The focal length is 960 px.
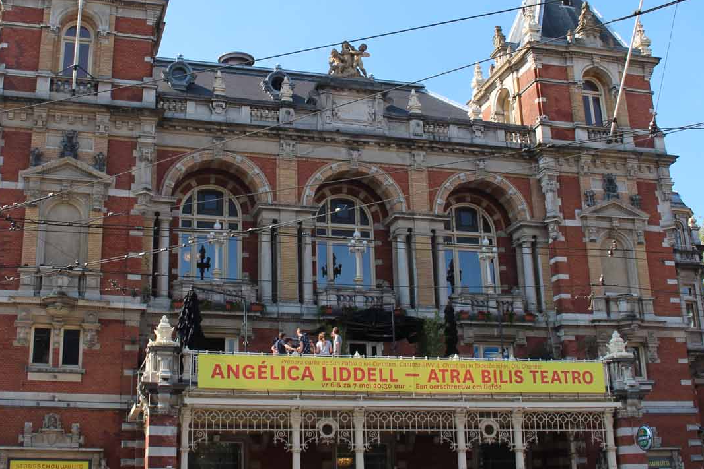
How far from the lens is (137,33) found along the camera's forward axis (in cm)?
3075

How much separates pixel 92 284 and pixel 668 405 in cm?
1911

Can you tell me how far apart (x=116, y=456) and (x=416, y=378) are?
340 inches

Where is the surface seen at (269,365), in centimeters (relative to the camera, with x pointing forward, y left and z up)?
(2476, 212, -337)

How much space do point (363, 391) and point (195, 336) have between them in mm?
4914

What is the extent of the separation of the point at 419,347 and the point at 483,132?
27.7 feet

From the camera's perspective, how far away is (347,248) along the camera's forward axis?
107ft

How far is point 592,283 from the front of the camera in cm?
3299

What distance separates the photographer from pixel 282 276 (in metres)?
30.5

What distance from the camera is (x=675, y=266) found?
34.9 m

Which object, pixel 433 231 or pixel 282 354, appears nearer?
pixel 282 354

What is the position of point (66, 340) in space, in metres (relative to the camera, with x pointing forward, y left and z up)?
(27.37, 8.22, -3.06)

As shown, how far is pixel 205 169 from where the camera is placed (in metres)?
31.3

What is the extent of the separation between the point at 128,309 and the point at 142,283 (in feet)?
3.18

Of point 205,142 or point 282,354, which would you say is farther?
point 205,142

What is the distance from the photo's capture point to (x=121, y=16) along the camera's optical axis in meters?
30.7

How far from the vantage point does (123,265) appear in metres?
28.1

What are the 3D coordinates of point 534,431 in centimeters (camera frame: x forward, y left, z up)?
(2716, -503, -543)

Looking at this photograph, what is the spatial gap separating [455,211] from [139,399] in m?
13.7

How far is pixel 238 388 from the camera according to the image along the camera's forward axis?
24340mm
